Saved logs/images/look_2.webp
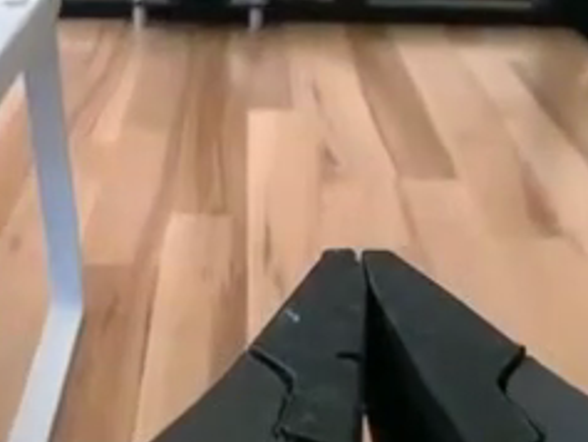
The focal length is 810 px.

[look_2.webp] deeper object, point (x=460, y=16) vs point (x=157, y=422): Point (x=460, y=16).
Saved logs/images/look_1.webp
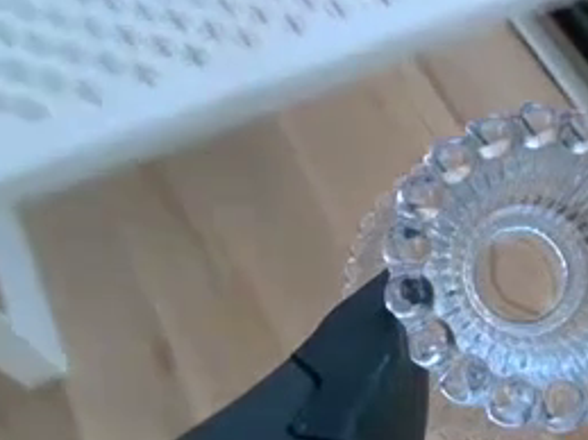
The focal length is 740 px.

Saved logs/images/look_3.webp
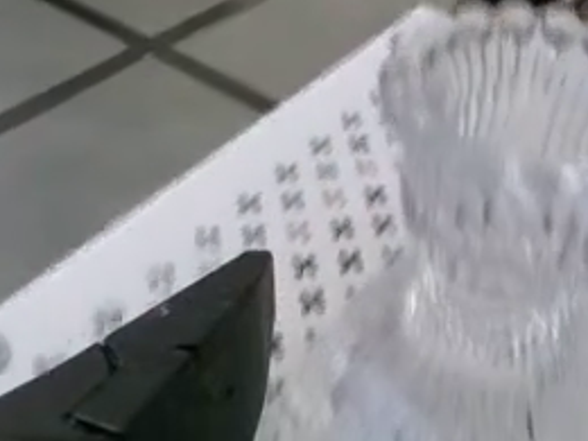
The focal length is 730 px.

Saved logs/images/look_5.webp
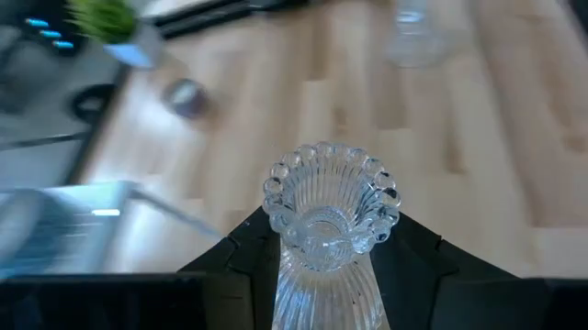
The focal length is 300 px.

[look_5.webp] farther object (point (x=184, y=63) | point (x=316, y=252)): Point (x=184, y=63).
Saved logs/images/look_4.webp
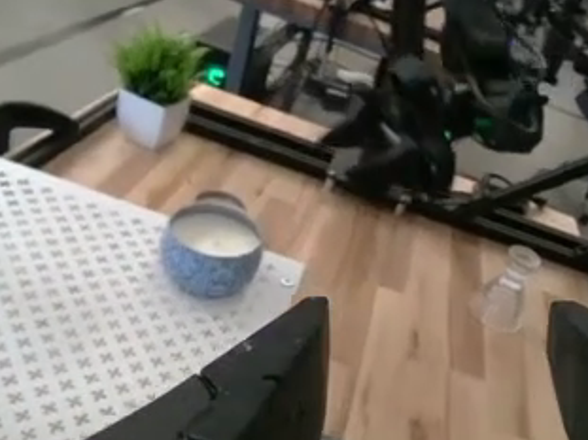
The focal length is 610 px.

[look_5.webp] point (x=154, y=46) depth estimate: 23.1 inches.
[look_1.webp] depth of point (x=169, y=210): 15.4 inches.
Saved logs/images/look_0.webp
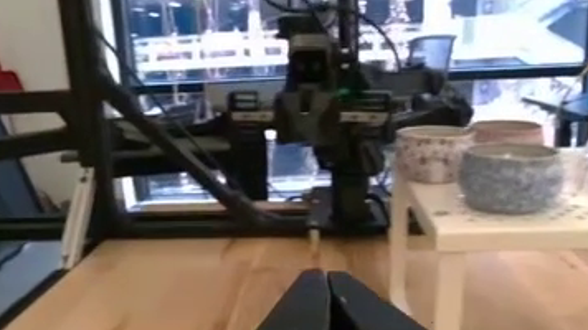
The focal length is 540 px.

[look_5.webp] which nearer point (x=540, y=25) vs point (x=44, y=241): Point (x=44, y=241).
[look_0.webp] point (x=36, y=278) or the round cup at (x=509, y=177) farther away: Point (x=36, y=278).
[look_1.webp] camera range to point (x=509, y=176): 3.4 inches.
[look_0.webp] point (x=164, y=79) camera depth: 147.0 inches.
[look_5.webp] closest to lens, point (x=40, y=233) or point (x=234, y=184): Point (x=40, y=233).
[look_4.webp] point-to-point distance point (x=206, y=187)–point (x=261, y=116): 9.9 inches.
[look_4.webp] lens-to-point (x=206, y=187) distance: 31.7 inches.
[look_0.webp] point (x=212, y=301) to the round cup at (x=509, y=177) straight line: 14.1 inches.
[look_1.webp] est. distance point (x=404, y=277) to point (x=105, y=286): 12.0 inches.
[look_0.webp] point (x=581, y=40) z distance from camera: 141.4 inches.
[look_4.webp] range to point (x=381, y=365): 23.8 inches.
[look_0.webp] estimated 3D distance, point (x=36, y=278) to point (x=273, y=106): 14.2 inches.
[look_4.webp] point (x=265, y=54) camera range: 93.1 inches.
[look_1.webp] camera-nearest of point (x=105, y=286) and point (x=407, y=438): Point (x=407, y=438).
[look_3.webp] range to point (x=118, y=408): 2.6 inches.
